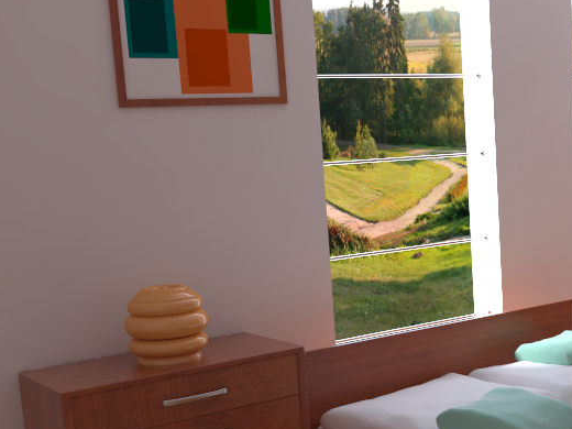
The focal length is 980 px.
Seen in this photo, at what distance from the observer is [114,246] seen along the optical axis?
3.33m

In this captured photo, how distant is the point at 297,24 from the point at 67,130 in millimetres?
962

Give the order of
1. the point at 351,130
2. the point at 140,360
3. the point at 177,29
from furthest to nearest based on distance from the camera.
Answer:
1. the point at 351,130
2. the point at 177,29
3. the point at 140,360

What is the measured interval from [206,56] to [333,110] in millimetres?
2785

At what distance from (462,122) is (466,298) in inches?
46.9

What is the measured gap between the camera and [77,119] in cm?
326

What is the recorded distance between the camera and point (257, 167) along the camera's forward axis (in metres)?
3.60

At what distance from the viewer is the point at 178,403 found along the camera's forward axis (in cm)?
298

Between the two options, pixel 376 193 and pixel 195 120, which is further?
pixel 376 193

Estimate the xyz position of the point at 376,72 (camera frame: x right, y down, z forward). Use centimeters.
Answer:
(59, -91, 631)

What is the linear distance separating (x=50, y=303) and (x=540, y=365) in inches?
71.1

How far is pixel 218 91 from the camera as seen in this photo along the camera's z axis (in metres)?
3.51

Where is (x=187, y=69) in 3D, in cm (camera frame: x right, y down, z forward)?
(-33, -49, 345)

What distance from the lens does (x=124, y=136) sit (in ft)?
11.0

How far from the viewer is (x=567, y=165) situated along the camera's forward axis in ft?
14.5

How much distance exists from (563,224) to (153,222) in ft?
6.60

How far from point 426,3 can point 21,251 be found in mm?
3970

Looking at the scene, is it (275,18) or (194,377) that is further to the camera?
(275,18)

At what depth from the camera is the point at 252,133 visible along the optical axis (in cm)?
359

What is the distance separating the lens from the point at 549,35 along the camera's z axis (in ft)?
14.3

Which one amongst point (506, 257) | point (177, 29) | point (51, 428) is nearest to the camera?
point (51, 428)

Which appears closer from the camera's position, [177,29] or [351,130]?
[177,29]

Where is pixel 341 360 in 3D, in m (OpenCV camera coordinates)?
(0.20, 0.53, 3.49)
